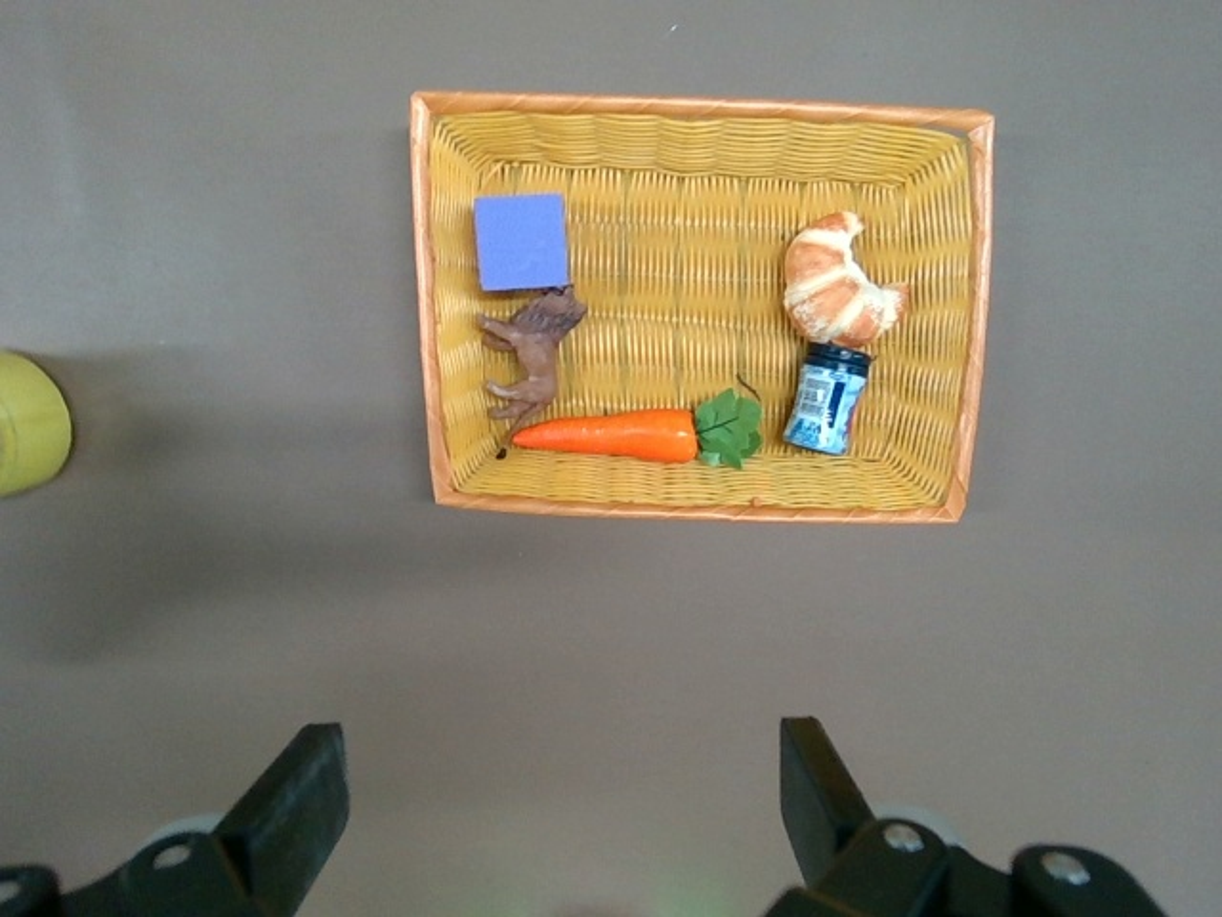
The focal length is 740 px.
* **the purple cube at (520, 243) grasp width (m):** 0.06
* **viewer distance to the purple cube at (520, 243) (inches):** 20
